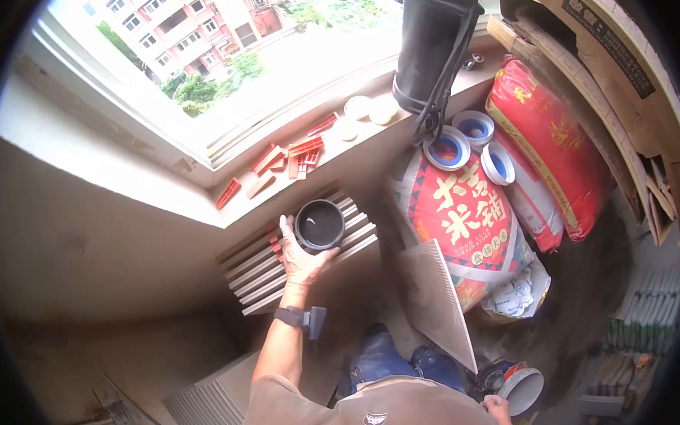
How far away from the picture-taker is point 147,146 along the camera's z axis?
280 mm

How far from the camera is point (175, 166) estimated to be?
353 millimetres

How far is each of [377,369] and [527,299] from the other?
620mm

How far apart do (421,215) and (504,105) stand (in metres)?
0.39

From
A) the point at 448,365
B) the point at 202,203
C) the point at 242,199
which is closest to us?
the point at 202,203

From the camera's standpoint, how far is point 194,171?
1.302ft

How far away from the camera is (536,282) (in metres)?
0.63

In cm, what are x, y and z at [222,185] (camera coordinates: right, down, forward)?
(-26.5, -6.2, 48.3)

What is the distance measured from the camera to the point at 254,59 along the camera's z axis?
6.48 meters

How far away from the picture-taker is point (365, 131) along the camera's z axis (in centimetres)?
47.8

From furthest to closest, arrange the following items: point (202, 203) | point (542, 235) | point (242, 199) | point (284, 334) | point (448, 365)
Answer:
point (448, 365) → point (542, 235) → point (242, 199) → point (202, 203) → point (284, 334)

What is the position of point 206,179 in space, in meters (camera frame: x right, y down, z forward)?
(-0.283, -0.069, 0.436)

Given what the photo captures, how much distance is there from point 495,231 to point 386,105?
0.44 metres

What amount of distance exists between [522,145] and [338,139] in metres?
0.50

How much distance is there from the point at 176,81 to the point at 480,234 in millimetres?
11148

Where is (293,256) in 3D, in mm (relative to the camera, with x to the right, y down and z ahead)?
(-93, 89, 466)

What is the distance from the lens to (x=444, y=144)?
589 mm

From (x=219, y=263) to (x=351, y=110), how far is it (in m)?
0.51

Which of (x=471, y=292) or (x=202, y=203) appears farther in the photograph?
(x=471, y=292)

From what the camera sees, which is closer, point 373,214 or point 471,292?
point 471,292

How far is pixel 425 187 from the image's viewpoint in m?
0.57

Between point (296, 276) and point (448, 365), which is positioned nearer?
point (296, 276)

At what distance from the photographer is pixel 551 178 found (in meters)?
0.43
